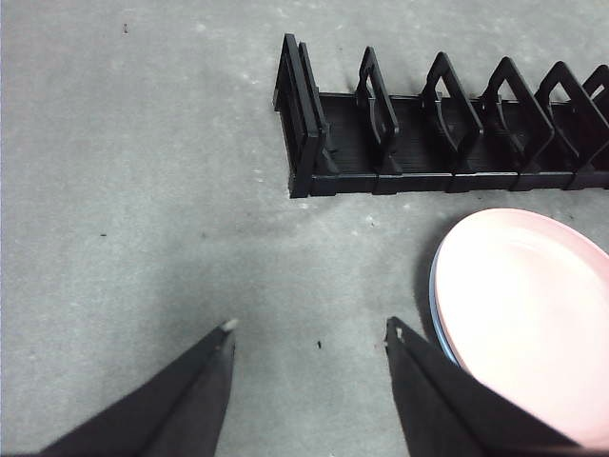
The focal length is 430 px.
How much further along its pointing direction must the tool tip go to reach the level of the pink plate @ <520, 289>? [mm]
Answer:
225 millimetres
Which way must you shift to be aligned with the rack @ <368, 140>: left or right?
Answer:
right
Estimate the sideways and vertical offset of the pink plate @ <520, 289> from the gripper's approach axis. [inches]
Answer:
7.0 inches to the right / 4.3 inches down
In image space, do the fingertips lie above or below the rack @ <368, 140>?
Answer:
below
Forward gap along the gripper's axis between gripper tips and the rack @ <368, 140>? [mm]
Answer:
323 millimetres
